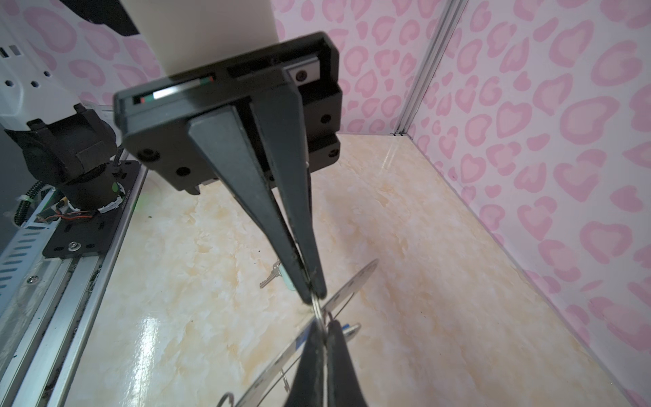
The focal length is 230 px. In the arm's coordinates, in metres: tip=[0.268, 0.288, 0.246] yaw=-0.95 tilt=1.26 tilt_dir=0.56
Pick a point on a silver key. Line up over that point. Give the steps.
Silver key: at (274, 274)
Where the gripper would land: below the image
Gap right in the image ~ -0.037 m
Gap up in the image ~ 0.153 m
Image right, in the arm's axes = (cos(yaw), sin(yaw)) = (cos(-0.95), sin(-0.95)) = (0.582, -0.813)
Image up, in the arm's axes = (-sin(yaw), cos(yaw)) = (0.813, 0.582)
Move = gap right * image right + gap up * image up = -0.037 * (0.582, -0.813) + 0.153 * (0.813, 0.582) = (0.103, 0.119) m
Goal = tip + move = (0.268, 0.288) + (0.103, 0.119) = (0.371, 0.407) m
Length of the move = sqrt(0.103**2 + 0.119**2) = 0.157 m
Lined up before moving (within 0.02 m)? 0.157 >= 0.02, so no
